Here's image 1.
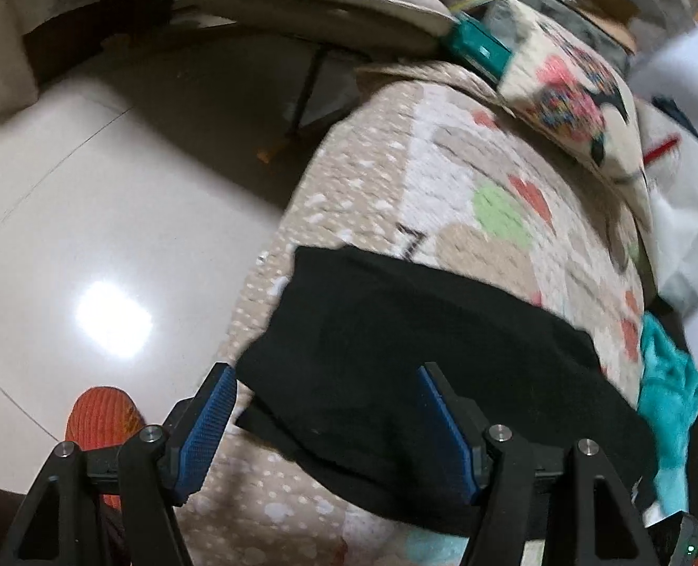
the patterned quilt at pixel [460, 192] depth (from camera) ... 28 cm
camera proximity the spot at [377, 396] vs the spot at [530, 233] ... the spot at [377, 396]
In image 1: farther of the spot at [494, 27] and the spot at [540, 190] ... the spot at [494, 27]
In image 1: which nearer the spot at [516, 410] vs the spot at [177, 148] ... the spot at [516, 410]
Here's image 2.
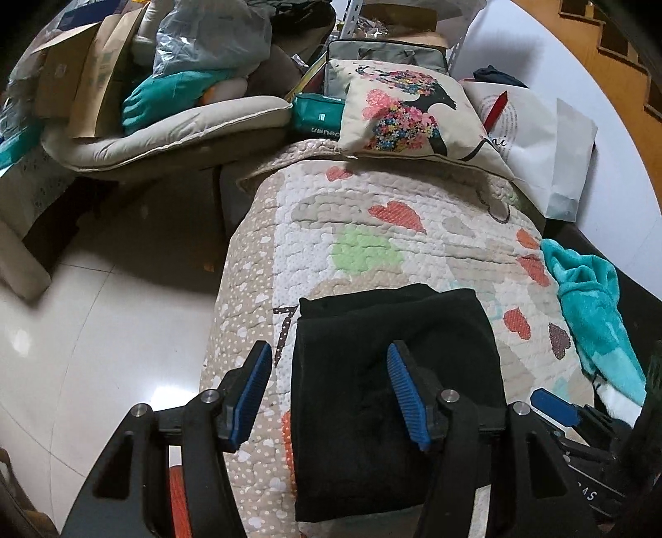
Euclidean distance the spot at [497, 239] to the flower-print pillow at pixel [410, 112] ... 29 cm
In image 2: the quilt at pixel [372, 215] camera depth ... 37 cm
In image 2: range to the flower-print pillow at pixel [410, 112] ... 37 cm
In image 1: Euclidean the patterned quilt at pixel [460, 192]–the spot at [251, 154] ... 52 cm
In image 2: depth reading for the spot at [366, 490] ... 11 cm
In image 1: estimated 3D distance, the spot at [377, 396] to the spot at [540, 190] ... 40 cm
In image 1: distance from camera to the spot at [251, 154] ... 65 cm
